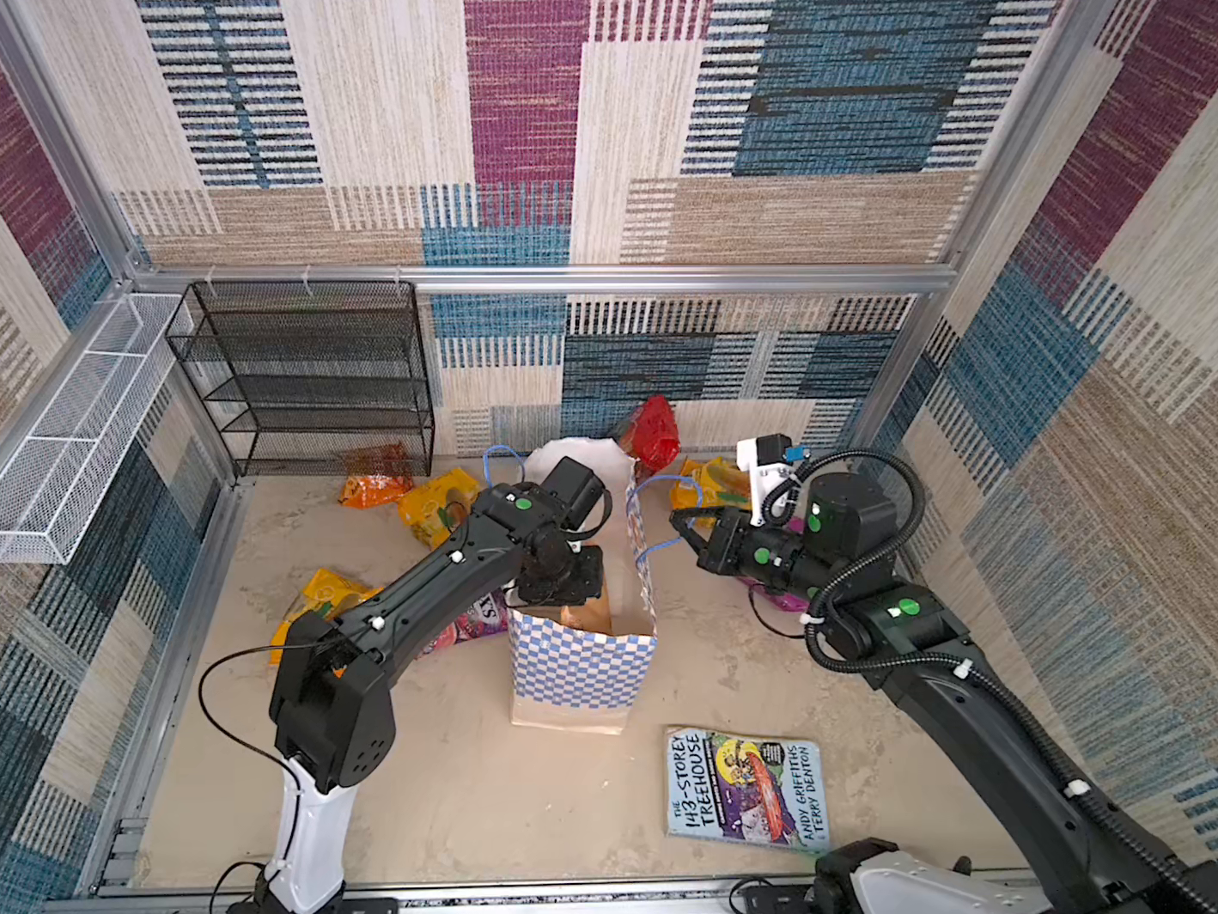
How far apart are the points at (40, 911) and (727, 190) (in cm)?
125.5
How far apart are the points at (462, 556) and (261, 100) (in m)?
0.636
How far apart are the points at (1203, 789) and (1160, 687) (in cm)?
9.9
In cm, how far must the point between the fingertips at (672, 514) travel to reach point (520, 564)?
20.8
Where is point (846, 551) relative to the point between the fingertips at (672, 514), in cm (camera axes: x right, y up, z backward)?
10.3, -3.3, 18.3
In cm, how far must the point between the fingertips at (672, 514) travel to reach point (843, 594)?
22.0
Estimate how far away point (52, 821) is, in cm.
78.6
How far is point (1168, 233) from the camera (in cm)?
66.4
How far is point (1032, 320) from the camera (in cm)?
84.3
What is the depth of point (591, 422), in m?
1.235
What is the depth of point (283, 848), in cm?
59.8
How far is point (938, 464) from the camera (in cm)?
104.6
